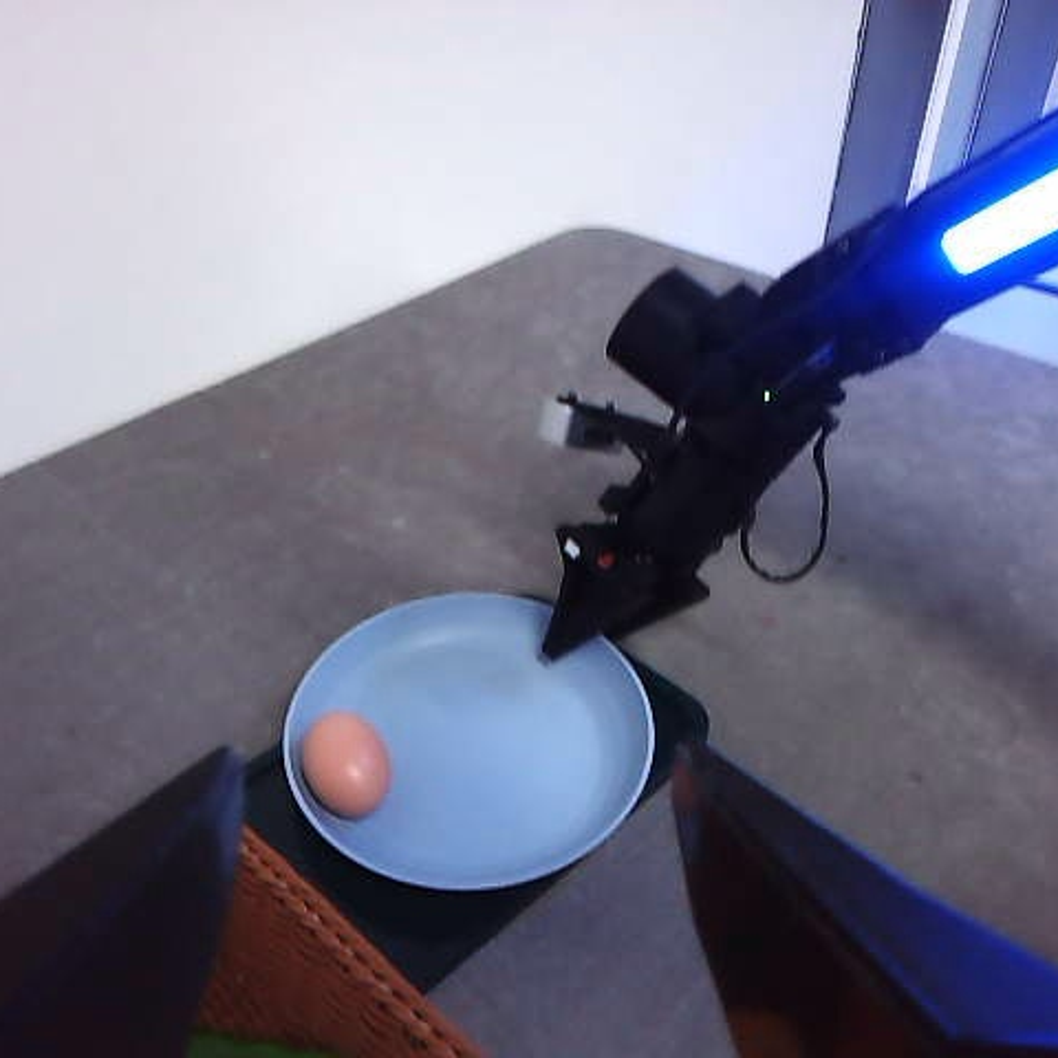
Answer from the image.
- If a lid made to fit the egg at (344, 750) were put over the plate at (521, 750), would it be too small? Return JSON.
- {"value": "yes"}
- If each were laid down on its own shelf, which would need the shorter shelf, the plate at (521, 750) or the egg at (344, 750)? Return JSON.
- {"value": "the egg"}
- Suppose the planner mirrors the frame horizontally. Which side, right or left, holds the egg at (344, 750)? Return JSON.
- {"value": "right"}
